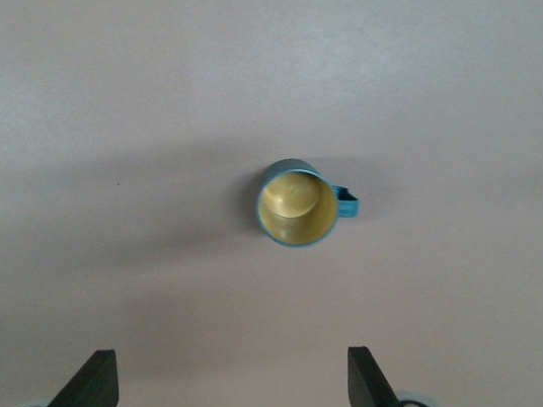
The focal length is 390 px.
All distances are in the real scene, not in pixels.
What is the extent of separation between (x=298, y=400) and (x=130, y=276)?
30.1 centimetres

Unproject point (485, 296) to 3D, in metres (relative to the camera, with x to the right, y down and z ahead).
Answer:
(0.286, 0.124, 0.526)

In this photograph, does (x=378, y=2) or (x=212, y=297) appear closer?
(x=378, y=2)

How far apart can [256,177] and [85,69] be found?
236 mm

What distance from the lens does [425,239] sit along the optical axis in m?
0.506

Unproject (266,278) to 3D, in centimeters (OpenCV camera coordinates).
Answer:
(-0.6, 10.0, 51.8)

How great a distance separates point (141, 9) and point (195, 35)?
0.214ft

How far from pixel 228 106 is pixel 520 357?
52.7cm

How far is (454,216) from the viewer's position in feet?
1.634

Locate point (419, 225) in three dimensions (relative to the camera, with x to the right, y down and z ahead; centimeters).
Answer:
(18.8, 2.8, 50.0)

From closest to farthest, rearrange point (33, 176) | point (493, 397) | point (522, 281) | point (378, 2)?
1. point (378, 2)
2. point (33, 176)
3. point (522, 281)
4. point (493, 397)

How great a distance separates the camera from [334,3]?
17.13 inches

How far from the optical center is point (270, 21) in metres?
0.439

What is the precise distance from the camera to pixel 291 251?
0.509 meters

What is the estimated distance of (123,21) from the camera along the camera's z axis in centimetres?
43.7

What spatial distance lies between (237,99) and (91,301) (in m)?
0.333

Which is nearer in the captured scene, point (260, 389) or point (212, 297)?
point (212, 297)

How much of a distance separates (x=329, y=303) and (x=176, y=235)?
0.730ft

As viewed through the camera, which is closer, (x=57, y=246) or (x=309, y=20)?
(x=309, y=20)

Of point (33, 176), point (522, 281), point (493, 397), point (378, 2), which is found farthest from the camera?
point (493, 397)

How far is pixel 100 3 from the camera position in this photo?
1.416 ft

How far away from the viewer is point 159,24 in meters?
0.438

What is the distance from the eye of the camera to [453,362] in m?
0.553
